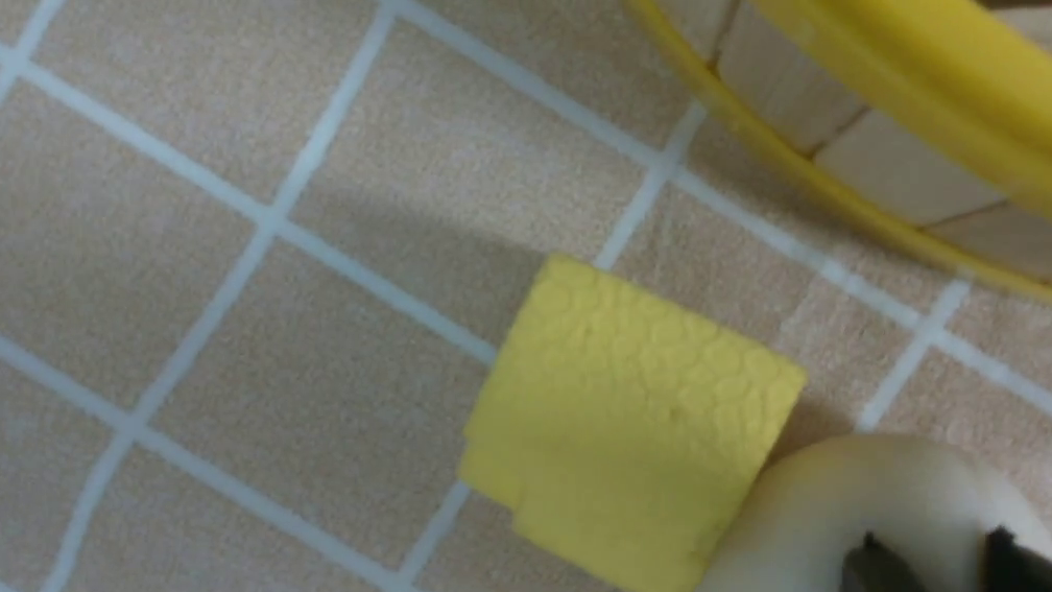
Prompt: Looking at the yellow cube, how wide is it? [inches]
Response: 1.5

